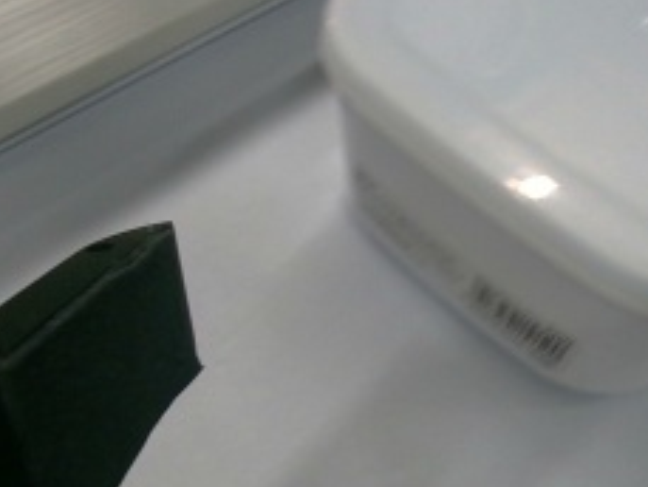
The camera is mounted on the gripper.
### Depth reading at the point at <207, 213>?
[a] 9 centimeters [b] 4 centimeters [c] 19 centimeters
[c] 19 centimeters

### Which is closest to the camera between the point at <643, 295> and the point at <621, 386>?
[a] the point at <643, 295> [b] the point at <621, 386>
[a] the point at <643, 295>

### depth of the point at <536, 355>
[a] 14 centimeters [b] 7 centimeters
[a] 14 centimeters

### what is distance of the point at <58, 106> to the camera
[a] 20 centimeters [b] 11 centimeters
[a] 20 centimeters

